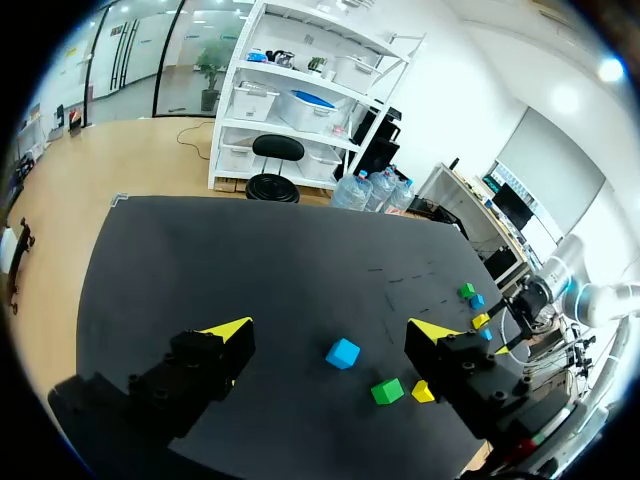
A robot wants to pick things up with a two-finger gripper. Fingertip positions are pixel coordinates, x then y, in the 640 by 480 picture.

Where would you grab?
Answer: [[362, 395], [402, 385]]

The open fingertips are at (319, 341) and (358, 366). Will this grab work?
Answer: Yes

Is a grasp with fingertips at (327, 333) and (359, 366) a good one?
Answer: Yes

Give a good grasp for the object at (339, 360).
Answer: [[322, 345], [354, 365]]

